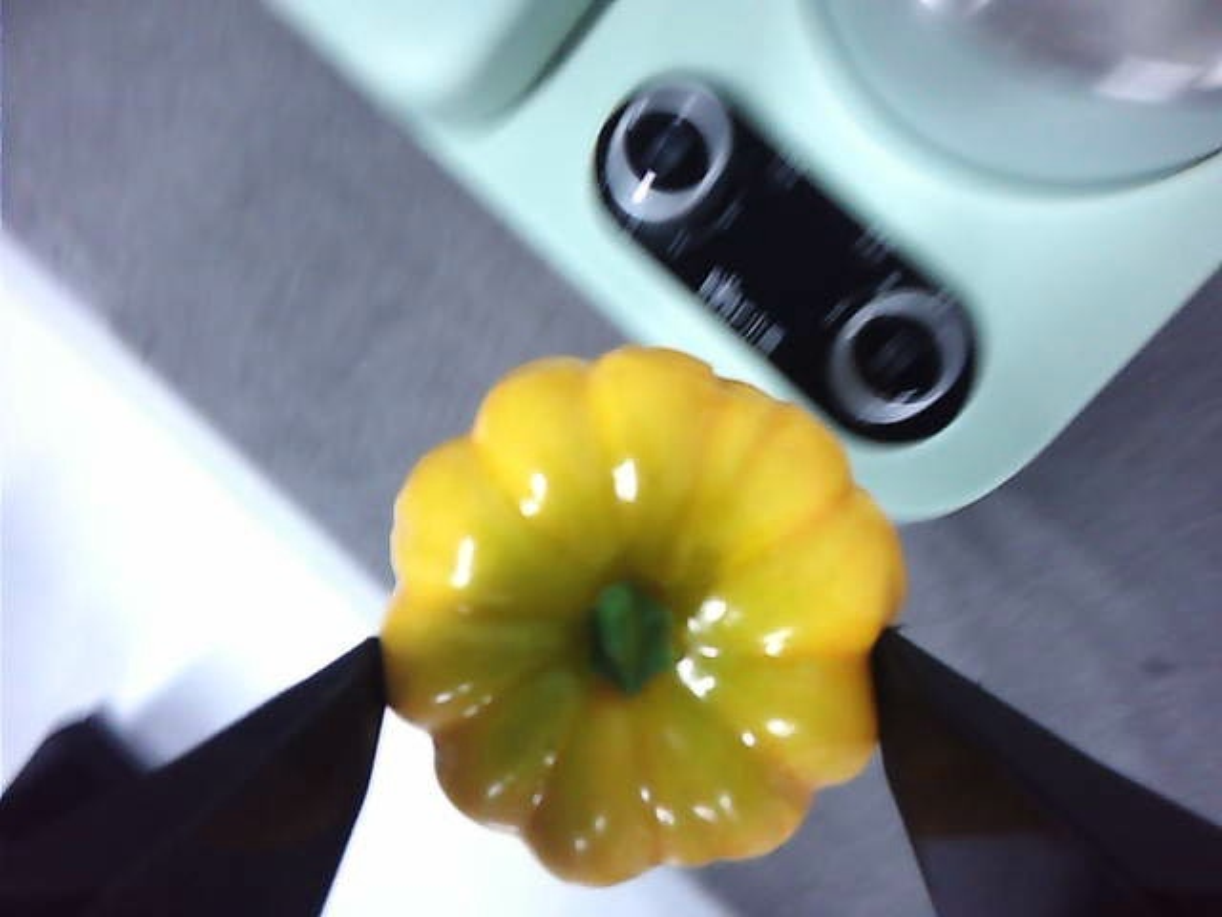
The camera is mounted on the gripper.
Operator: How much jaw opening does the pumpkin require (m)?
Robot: 0.063 m.
